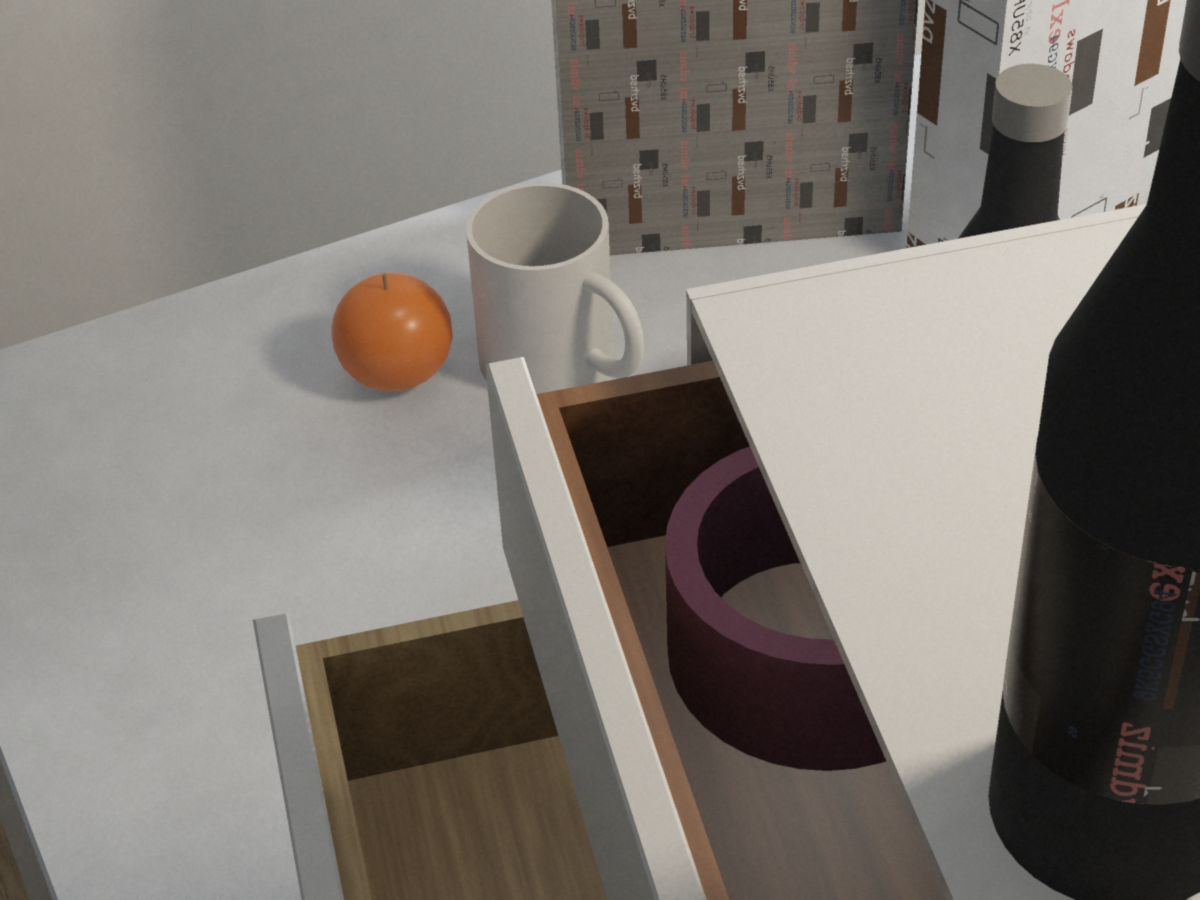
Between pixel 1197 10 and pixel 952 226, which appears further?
pixel 952 226

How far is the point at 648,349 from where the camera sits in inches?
48.09

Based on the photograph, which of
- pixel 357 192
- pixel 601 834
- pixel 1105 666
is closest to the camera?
pixel 1105 666

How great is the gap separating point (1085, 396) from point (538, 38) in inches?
47.22

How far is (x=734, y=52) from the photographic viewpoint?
119.4cm

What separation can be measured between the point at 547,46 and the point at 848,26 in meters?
0.441

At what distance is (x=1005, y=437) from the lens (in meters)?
0.627

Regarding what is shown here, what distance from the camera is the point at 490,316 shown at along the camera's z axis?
116.4cm

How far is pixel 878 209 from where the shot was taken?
1276 mm

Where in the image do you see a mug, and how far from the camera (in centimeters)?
(548, 298), 114.2 centimeters

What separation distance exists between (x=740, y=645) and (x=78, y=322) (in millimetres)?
1023

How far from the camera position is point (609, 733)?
56.2 centimetres

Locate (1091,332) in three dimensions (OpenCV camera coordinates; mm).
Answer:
(95, -23, 424)

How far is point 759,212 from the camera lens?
1.270 m

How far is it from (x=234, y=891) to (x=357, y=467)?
10.63 inches

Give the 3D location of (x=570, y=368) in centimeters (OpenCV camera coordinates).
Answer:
(-1.6, -4.4, 117.9)

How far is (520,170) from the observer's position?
165.0cm

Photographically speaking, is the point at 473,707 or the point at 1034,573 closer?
the point at 1034,573
